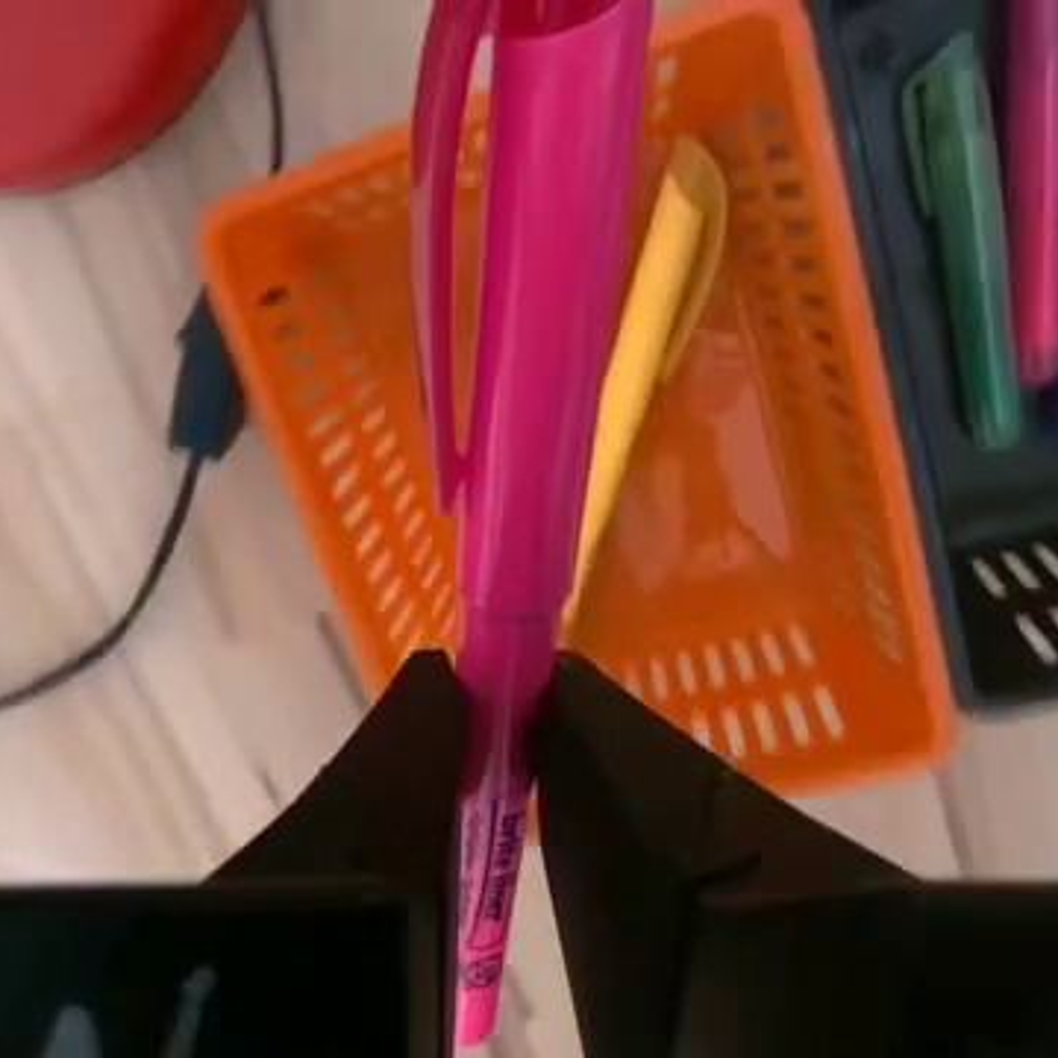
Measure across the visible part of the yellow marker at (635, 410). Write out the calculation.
Real size ≈ 12.2 cm
Edge pixels: (572, 632), (710, 151)
Apparent size = √((710 - 572)² + (632 - 151)²) = 500 px
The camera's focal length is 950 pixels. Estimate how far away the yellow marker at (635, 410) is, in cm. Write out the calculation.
Depth = focal length · real size / apparent size = 950 · 12.2 / 500 = 23.2 cm
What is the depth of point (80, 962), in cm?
3.5
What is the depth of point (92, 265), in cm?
24.5
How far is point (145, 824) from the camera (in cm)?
30.5
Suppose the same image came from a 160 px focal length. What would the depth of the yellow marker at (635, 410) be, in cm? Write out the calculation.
Depth = focal length · real size / apparent size = 160 · 12.2 / 500 = 3.9 cm
